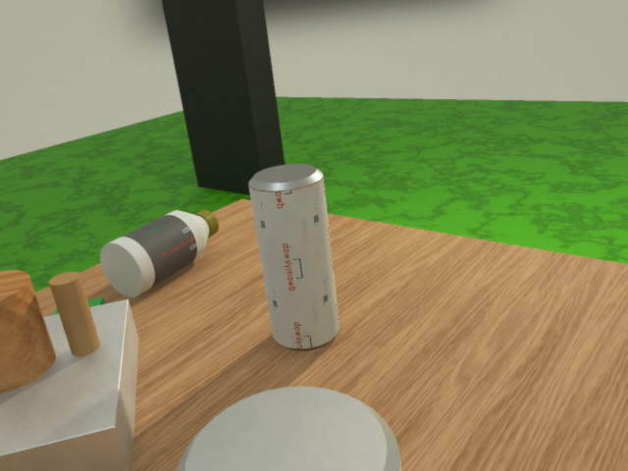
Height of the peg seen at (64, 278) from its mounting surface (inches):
2.2
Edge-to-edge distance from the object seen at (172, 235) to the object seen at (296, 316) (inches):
5.7
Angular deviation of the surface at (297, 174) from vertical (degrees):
90
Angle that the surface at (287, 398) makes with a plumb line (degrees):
90
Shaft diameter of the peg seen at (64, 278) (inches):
0.8
